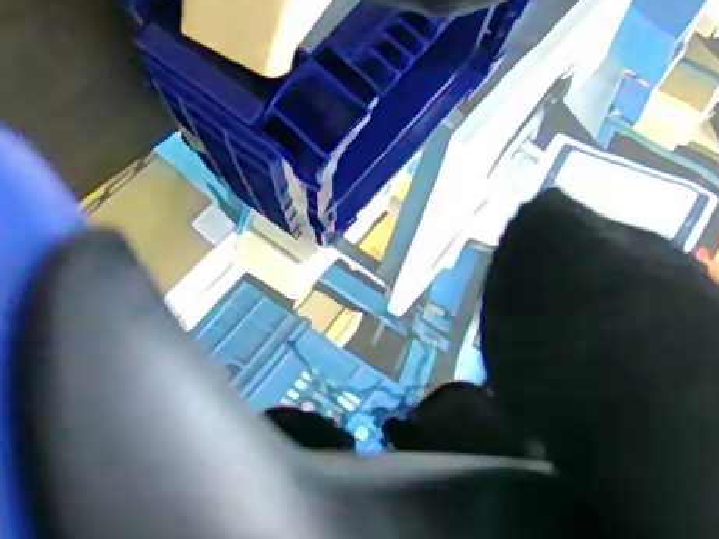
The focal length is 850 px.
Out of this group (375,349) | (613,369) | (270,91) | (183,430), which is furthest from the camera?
(375,349)

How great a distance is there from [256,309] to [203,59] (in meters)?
0.273

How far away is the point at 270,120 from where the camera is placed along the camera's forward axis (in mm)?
416

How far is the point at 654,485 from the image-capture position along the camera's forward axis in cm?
9.2

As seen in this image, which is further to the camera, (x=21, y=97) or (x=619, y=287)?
(x=21, y=97)

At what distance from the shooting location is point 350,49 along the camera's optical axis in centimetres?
41.2

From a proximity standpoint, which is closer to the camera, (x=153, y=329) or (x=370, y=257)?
(x=153, y=329)

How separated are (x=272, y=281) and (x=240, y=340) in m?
0.062

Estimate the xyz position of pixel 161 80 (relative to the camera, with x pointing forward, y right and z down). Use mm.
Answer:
(429, -100, -95)

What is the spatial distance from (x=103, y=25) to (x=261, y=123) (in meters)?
0.121

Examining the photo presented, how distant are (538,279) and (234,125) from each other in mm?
327

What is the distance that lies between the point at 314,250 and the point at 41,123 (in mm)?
271

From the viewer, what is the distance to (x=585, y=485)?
0.098m

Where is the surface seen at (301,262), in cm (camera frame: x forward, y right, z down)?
(68.7, -4.8, -0.5)

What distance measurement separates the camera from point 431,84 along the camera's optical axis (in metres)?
0.662

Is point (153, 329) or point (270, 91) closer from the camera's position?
point (153, 329)

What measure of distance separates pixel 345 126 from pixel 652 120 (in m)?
0.558

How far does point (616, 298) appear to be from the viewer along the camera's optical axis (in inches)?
4.16

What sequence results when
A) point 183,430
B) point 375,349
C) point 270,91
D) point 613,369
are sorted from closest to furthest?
point 183,430
point 613,369
point 270,91
point 375,349

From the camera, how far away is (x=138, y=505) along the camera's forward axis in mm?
67

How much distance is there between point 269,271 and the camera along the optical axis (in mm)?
673

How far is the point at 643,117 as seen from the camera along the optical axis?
889 mm

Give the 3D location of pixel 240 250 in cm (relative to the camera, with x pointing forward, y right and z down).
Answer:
(67.8, -9.6, -1.5)
